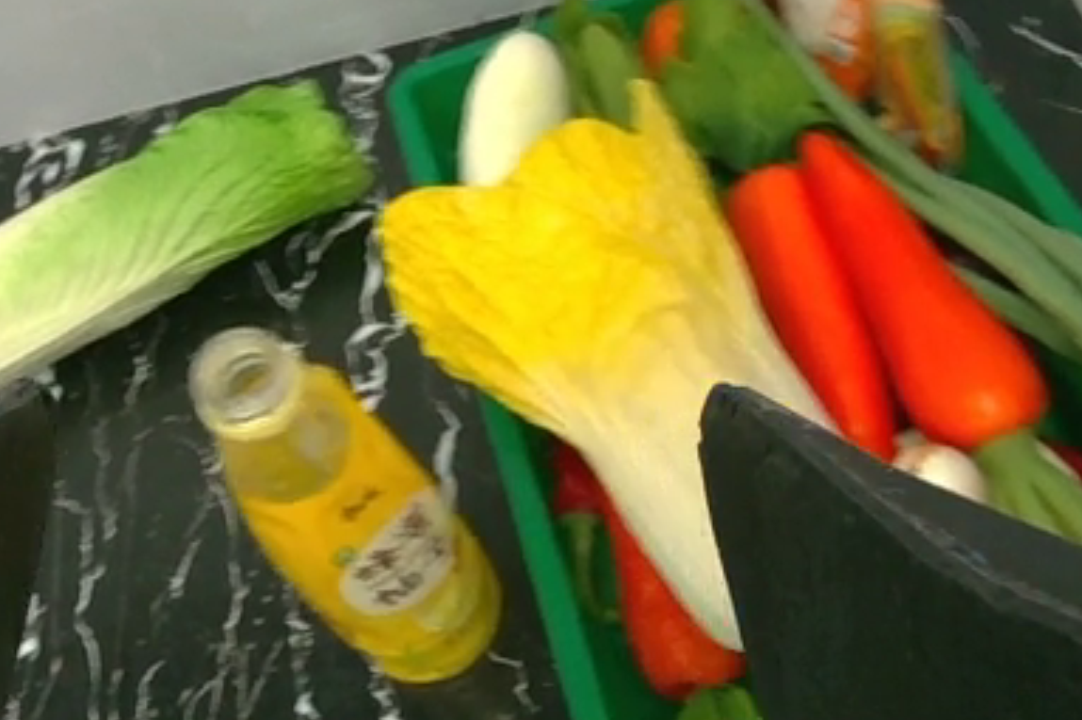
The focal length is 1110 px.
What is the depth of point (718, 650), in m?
0.39
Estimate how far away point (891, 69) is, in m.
0.44
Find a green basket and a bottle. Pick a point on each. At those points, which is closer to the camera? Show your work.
Green basket: at (620, 715), depth ~ 38.7 cm
Bottle: at (343, 512), depth ~ 34.2 cm
Compare the depths: 34.2 < 38.7
Closer: bottle
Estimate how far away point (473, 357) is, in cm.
42.1
